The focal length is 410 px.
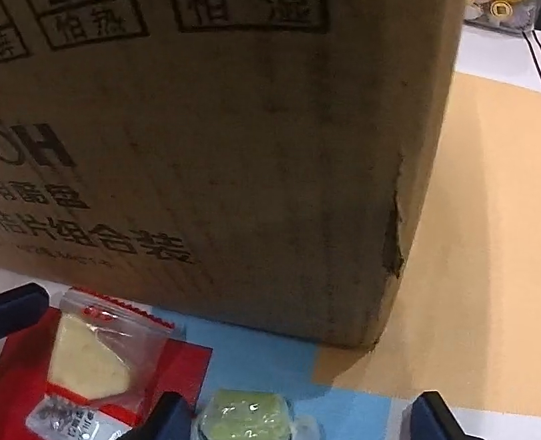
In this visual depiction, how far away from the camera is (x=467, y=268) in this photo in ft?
0.460

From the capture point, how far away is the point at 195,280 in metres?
0.109

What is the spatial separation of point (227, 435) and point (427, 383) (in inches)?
2.58

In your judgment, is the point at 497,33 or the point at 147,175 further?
the point at 497,33

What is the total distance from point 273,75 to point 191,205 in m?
0.036

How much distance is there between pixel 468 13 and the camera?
0.247 metres

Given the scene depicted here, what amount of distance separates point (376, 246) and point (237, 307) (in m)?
0.059

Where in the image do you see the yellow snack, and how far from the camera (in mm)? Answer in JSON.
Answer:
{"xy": [88, 361], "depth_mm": 122}

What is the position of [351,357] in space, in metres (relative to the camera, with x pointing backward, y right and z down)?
(-0.126, 0.026, 0.044)

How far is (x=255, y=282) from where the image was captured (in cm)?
9.9

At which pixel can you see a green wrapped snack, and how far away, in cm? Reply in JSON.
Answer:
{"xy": [248, 421], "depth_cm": 10.9}

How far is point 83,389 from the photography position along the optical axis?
117mm

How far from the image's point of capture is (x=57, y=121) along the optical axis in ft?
0.211

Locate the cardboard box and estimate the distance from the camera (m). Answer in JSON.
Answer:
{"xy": [161, 94], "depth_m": 0.054}

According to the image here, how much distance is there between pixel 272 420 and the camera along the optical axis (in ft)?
0.359

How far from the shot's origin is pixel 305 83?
0.047 meters

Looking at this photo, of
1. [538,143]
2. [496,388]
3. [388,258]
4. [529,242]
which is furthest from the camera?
[538,143]

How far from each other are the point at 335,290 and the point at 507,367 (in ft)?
0.251

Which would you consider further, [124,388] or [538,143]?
[538,143]

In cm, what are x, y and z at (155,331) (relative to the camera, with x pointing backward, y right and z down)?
(-13.6, -4.1, 3.8)
